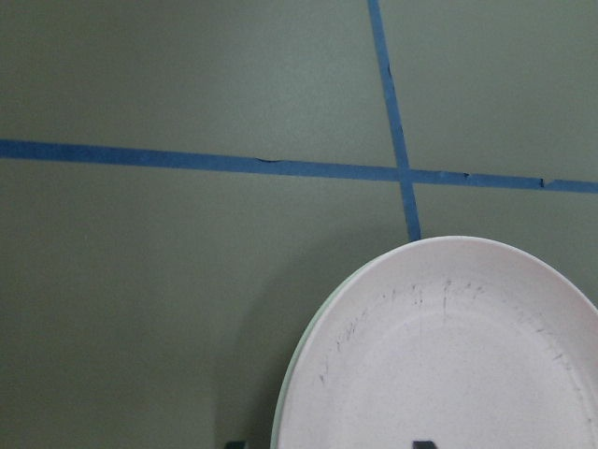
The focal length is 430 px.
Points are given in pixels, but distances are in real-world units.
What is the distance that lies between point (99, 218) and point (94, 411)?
94 mm

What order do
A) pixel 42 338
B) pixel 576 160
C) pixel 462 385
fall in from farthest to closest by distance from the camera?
1. pixel 576 160
2. pixel 462 385
3. pixel 42 338

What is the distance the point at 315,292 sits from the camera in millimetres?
252

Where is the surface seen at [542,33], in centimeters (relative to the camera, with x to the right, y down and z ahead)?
(22.4, -17.8, 39.8)

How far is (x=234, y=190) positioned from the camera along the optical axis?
0.258m

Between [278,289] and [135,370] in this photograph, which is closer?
[135,370]

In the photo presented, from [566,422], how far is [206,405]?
210mm

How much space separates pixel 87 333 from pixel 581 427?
0.925 feet

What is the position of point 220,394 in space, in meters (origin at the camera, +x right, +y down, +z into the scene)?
(-0.040, 0.085, 0.220)

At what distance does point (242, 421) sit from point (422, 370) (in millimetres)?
100

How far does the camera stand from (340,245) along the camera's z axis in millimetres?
267

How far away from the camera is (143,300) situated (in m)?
0.222

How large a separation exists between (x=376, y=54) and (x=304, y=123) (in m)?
0.090

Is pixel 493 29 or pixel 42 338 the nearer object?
pixel 42 338

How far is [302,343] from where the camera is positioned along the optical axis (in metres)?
0.194

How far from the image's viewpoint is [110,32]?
0.256 metres

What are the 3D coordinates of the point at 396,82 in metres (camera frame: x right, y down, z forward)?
(0.072, -0.107, 0.323)

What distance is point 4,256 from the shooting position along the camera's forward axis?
8.22 inches

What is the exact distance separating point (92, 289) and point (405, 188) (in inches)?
7.81

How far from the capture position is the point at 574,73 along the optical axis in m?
0.393

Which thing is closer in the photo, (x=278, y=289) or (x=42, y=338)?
(x=42, y=338)

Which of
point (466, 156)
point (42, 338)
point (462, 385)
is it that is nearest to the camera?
point (42, 338)

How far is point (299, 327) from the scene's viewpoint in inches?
9.54
